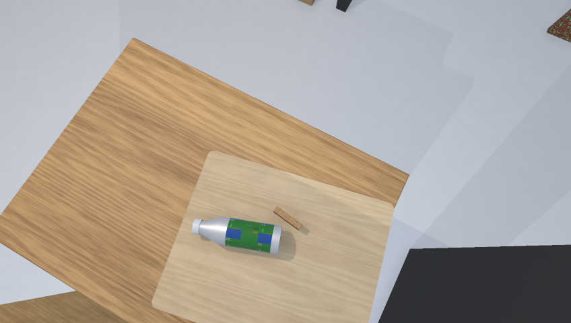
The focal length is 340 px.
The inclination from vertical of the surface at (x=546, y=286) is 0 degrees.
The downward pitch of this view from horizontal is 75 degrees.
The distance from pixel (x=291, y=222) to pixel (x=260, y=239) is 72 mm.
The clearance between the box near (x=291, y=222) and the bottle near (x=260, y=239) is 13 mm.
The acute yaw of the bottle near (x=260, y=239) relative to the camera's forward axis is 80 degrees.
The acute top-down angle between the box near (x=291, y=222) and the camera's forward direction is 53 degrees.
